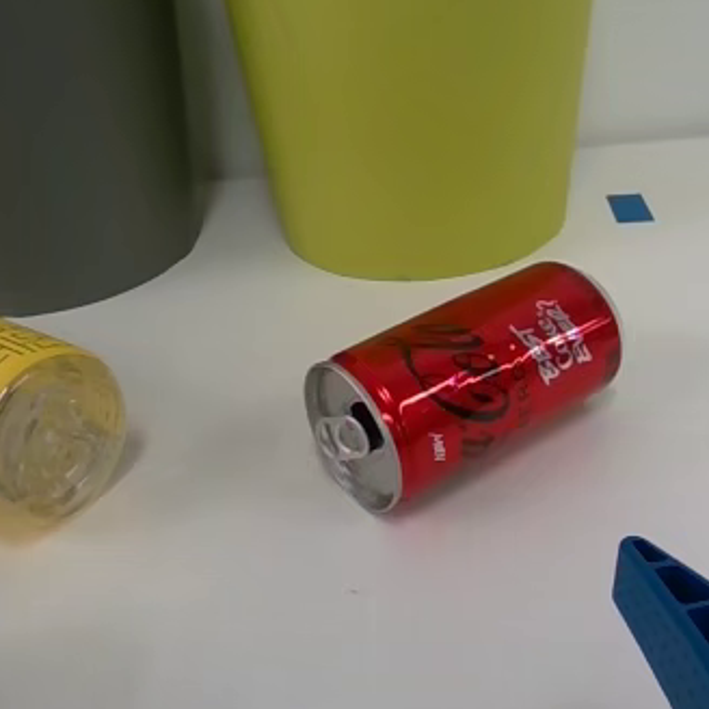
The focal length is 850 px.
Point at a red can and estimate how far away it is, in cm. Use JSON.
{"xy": [403, 413], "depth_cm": 25.5}
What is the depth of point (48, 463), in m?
0.286
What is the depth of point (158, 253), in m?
0.458
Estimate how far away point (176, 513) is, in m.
0.295
